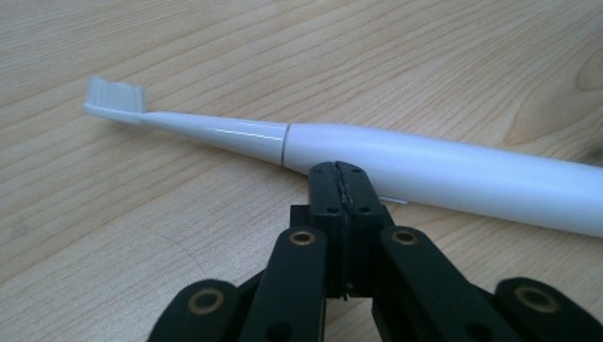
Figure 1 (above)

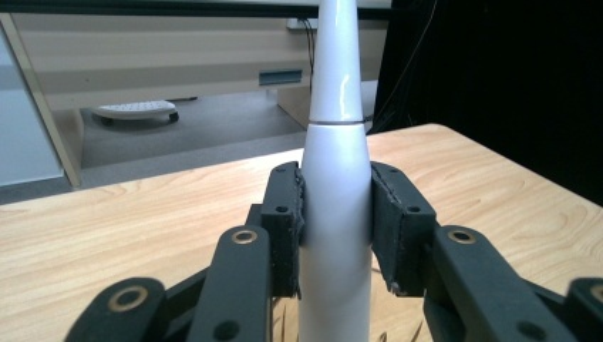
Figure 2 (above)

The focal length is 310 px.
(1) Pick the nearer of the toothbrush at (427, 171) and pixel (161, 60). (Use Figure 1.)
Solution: The toothbrush at (427, 171)
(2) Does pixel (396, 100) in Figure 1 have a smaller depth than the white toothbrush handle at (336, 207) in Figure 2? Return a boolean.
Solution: False
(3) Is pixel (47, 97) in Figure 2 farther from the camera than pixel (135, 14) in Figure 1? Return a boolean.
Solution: True
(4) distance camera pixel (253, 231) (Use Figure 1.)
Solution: 11.4cm
